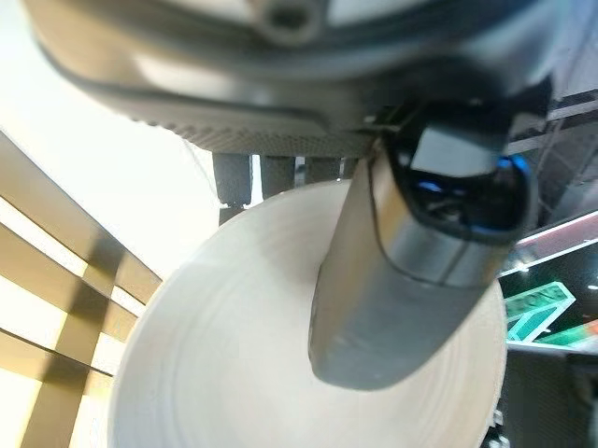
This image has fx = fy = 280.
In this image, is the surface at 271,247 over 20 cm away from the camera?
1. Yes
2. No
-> 2
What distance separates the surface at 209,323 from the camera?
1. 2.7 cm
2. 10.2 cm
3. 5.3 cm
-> 2
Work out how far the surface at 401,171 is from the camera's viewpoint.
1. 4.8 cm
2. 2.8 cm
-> 1
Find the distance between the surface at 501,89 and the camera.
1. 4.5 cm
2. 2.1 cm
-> 1
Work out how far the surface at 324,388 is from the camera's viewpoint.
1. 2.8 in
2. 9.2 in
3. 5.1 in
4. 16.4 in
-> 3
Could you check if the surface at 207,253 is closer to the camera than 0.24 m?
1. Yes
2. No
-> 1
